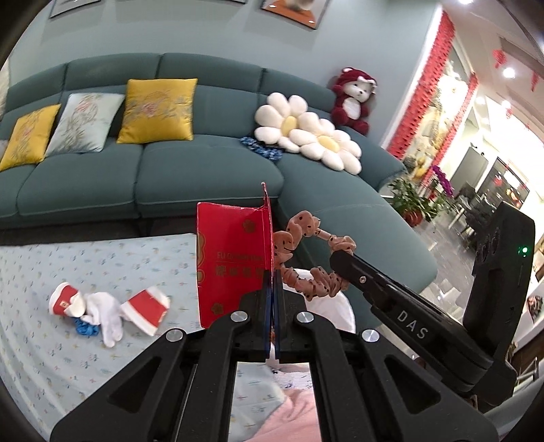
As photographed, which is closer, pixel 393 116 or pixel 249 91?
pixel 249 91

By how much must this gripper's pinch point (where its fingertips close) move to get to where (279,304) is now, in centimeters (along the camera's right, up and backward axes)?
(0.3, -0.3, 4.0)

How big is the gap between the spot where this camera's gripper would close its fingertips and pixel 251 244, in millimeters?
27

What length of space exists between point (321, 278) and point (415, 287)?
87.5 centimetres

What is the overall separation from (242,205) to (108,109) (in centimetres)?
94.6

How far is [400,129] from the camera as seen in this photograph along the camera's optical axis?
1477 mm

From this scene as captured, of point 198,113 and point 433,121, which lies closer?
point 198,113

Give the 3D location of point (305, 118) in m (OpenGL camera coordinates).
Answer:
(0.235, 0.724, -1.352)

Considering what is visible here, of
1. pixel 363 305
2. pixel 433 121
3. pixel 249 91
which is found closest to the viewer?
pixel 363 305

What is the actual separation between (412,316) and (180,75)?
4.810 ft

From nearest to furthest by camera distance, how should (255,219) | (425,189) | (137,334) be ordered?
(255,219) < (137,334) < (425,189)

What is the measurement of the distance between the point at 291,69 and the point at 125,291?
1758mm

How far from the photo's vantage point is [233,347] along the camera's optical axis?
0.216 feet

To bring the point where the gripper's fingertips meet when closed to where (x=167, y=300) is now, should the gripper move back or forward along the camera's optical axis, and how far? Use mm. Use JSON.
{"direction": "forward", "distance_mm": 226}

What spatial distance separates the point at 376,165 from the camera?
4.495ft

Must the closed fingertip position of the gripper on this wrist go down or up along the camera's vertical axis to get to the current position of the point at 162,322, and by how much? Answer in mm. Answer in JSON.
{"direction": "down", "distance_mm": 172}

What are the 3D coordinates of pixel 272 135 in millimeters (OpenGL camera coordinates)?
(-2, 558, -1292)

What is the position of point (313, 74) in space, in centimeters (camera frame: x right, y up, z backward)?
(35.4, 125.4, -145.4)

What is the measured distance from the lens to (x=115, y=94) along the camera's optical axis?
2.551 ft

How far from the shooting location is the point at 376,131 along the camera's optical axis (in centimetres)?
158.4

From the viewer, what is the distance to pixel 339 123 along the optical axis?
158.9 cm

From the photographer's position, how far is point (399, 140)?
5.189 feet

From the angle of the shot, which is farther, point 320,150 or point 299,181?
point 320,150

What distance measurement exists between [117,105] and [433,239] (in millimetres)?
3542

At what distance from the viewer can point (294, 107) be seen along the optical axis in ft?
4.41

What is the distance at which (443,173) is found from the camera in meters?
1.70

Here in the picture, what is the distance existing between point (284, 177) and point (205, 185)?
0.41 metres
